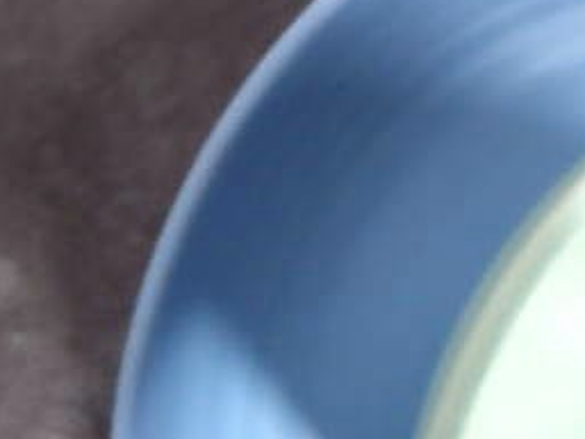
Estimate the true distance between point (14, 415) and the plate at (349, 237).
a. 2 inches
b. 1 inch
Answer:
a
Estimate the real-world distance between point (504, 155) and point (212, 233).
a. 1 inch
b. 2 inches
Answer:
b
Looking at this photo, what's the depth of point (180, 112)?
a. 3 inches
b. 7 inches
c. 4 inches
d. 2 inches
Answer:
b
In terms of distance from the camera, does point (467, 340) exceed point (14, 415)?
a. No
b. Yes
Answer:
a
Point (180, 112) from point (39, 171), distance (inches)?
Answer:
1 inch
Estimate how far from the lens the plate at (349, 237) is.
a. 3 inches
b. 7 inches
c. 13 inches
Answer:
b
Find the distance between point (212, 233) and the camera.
a. 6 inches
b. 4 inches
Answer:
a
Give the 3D distance separating point (422, 142) and point (467, 340).
a. 5 inches
b. 3 inches
c. 2 inches
Answer:
b
